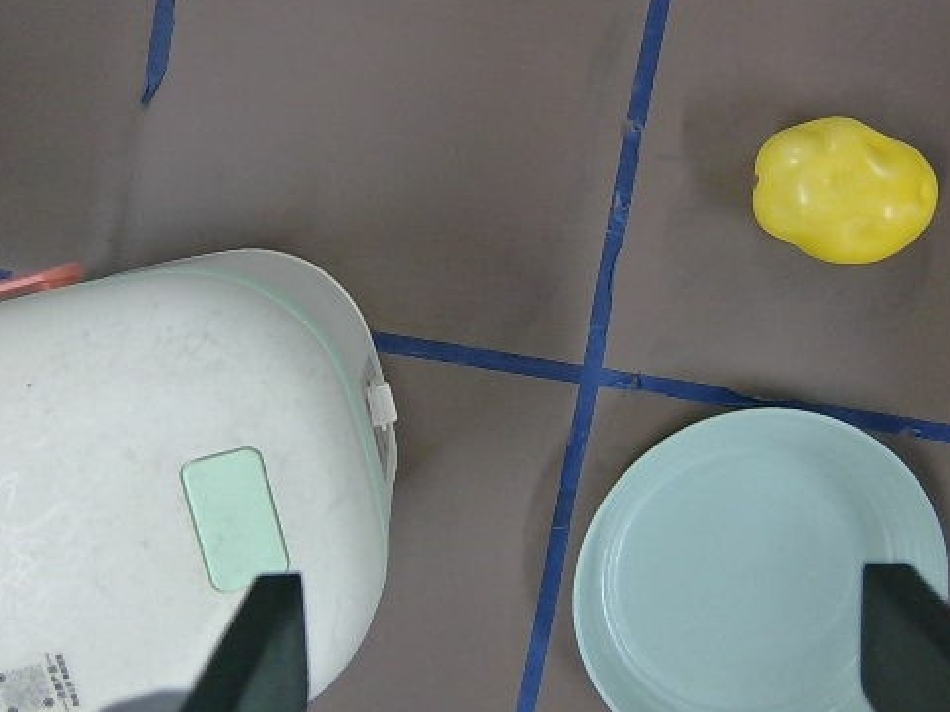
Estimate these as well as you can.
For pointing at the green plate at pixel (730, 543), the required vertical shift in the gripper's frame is down.
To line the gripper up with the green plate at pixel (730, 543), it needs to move 10.6 centimeters to the right.
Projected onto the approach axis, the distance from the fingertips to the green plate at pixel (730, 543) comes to 32.1 centimeters.
